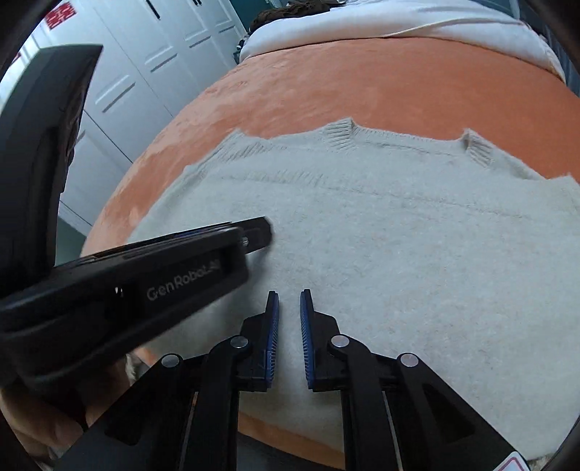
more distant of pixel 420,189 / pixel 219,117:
Pixel 219,117.
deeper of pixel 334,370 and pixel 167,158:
Pixel 167,158.
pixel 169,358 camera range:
6.9 cm.
